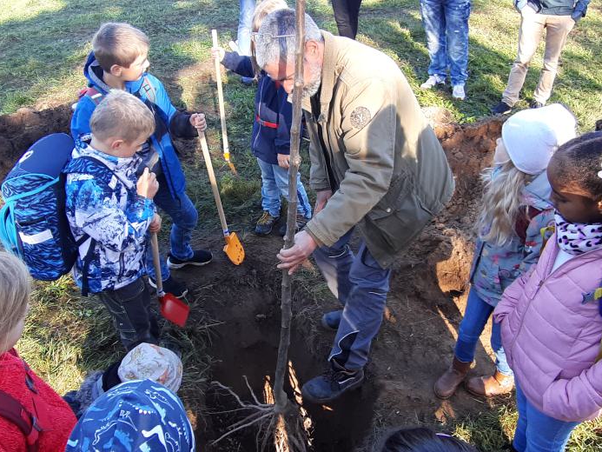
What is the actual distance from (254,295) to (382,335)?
1069 mm

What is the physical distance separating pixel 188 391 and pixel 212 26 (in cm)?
819

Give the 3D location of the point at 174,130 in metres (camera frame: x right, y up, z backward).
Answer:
(-0.91, 0.68, -3.32)

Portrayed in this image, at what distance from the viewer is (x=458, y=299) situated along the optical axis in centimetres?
381

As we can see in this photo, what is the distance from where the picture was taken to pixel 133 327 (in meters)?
2.82

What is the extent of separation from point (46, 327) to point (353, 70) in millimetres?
2784

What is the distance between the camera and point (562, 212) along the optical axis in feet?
5.71

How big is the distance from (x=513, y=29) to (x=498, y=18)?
0.69 m

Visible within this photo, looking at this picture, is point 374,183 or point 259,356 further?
point 259,356

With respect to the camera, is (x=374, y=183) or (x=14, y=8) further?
(x=14, y=8)

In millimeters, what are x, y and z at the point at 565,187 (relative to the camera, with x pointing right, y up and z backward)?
(939, 137, -1678)

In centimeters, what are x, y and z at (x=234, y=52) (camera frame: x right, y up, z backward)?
(-61, 157, -420)

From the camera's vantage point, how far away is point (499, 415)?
280 cm

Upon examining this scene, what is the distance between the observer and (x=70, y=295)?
3573 mm

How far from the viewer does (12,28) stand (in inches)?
392

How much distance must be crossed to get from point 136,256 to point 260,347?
4.65ft

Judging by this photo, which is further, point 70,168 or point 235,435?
point 235,435

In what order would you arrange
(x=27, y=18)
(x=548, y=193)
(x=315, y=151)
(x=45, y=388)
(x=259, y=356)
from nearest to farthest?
1. (x=45, y=388)
2. (x=548, y=193)
3. (x=315, y=151)
4. (x=259, y=356)
5. (x=27, y=18)

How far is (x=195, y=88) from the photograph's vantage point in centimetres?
686

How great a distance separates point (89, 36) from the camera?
9123mm

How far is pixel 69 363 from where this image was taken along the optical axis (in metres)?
3.06

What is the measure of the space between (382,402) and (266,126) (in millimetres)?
2260

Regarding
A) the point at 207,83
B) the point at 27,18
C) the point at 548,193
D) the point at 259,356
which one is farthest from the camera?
the point at 27,18
